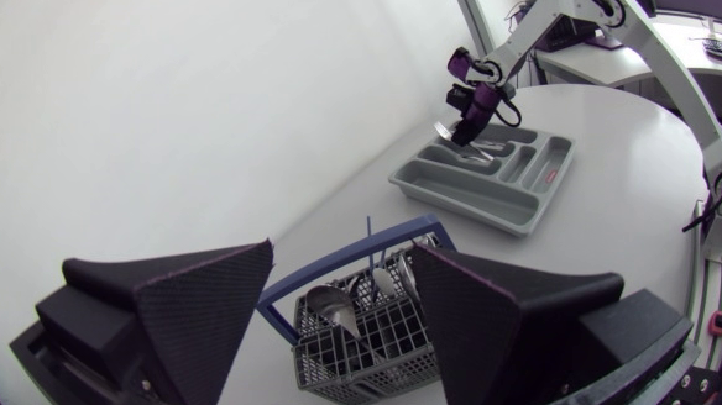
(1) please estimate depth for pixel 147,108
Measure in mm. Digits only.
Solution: 505
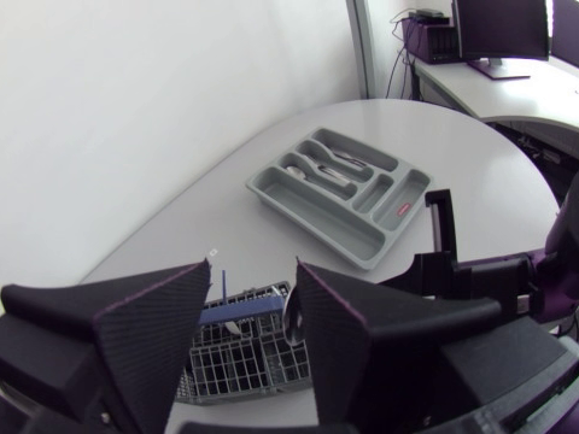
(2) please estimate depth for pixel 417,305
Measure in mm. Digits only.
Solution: 53
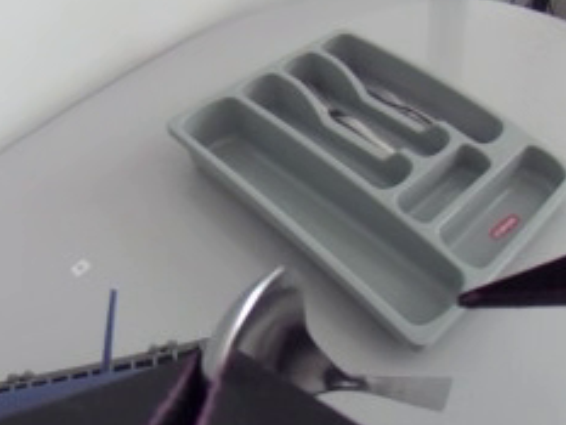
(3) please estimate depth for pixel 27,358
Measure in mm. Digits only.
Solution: 464
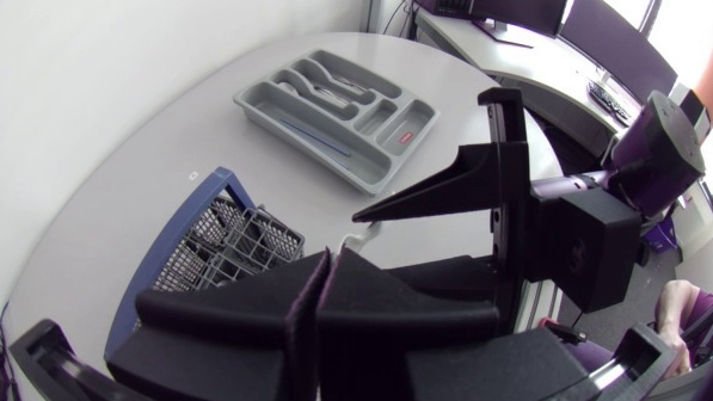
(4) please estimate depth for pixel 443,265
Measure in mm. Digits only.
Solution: 156
